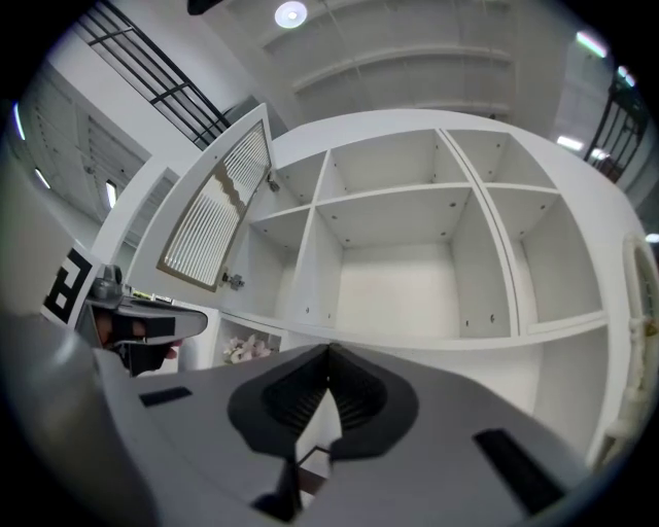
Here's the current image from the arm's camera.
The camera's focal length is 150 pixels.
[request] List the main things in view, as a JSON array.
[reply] ["white cabinet", "open door with ribbed panel", "shelves", "ceiling lights", "black railing", "pale flowers", "gripper", "black and white marker"]
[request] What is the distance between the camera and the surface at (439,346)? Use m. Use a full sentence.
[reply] Measured from the camera, the surface at (439,346) is 0.18 meters away.
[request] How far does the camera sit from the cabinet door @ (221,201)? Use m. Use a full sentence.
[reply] As far as I can tell, the cabinet door @ (221,201) is 0.35 meters from the camera.
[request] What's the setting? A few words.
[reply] Indoors, under a high white ceiling
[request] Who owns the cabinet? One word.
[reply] Unknown
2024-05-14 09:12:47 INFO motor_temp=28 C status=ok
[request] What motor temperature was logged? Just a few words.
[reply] 28 C
